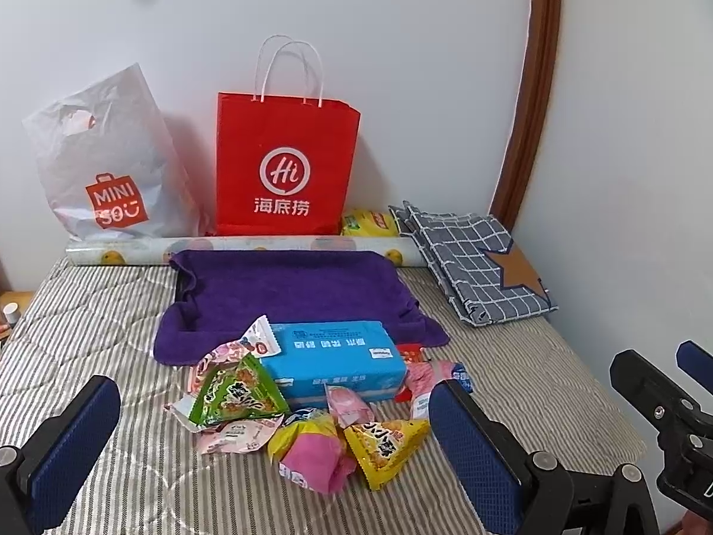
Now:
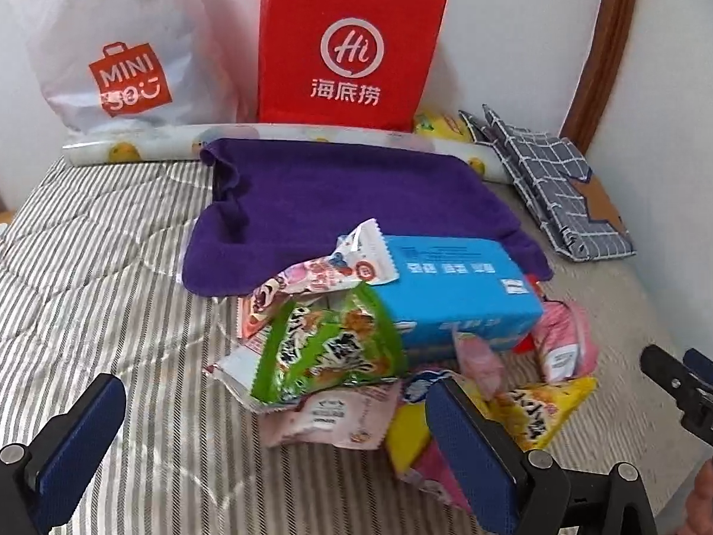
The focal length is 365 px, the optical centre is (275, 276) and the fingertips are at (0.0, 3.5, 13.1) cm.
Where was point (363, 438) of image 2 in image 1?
[254, 447]
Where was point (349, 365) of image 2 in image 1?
[245, 403]
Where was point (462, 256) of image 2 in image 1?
[341, 335]
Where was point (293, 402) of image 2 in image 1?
[214, 425]
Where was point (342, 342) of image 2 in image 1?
[236, 387]
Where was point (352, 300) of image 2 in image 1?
[243, 364]
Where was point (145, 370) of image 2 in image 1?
[128, 409]
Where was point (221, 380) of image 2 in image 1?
[174, 414]
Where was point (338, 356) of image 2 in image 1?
[235, 396]
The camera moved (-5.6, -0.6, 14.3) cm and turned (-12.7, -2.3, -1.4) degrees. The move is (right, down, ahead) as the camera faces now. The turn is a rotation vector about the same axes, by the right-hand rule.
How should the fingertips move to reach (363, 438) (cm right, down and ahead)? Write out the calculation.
In image 1: (254, 447)
Lens distortion: too large to triangulate
Depth ≈ 17.6 cm
Right of the camera ≈ 4.7 cm
Down from the camera ≈ 8.6 cm
Offset = (right, down, depth) − fingertips = (4.7, 8.6, 17.6) − (0.0, 3.5, 13.1) = (4.7, 5.1, 4.5) cm
Is that point where the fingertips would close? no
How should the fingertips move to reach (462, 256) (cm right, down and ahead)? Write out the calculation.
In image 1: (341, 335)
Lens distortion: too large to triangulate
Depth ≈ 25.2 cm
Right of the camera ≈ 14.2 cm
Down from the camera ≈ -1.5 cm
Offset = (right, down, depth) − fingertips = (14.2, -1.5, 25.2) − (0.0, 3.5, 13.1) = (14.2, -5.0, 12.1) cm
Is that point where the fingertips would close? no
